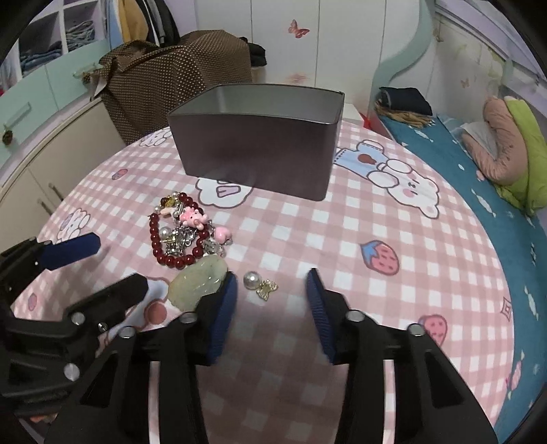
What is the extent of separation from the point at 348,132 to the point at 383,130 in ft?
3.286

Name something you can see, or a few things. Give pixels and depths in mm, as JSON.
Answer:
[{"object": "pale jade pendant", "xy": [198, 282], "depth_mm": 119}, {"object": "grey tin", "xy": [260, 154], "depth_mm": 154}, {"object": "pearl earring", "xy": [260, 285], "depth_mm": 128}, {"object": "round table", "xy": [393, 212], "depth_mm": 161}]

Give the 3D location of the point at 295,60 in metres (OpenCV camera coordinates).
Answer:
(0.164, -1.051, 1.016)

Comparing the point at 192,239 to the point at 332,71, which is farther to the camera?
the point at 332,71

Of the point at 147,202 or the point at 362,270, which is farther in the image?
the point at 147,202

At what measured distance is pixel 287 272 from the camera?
13.4cm

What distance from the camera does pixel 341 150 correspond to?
0.721ft

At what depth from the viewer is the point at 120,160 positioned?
0.248 m

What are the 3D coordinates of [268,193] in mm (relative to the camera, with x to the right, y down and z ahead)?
(0, -29, 180)

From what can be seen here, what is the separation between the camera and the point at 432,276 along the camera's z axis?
0.121m

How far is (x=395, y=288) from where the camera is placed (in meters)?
0.120

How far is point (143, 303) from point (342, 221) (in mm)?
158

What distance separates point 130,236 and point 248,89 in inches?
7.61

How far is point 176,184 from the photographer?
196 mm

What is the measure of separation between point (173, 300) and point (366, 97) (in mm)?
1542

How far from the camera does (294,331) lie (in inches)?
4.32

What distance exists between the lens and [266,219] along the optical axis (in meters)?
0.162

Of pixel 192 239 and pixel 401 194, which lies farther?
pixel 401 194
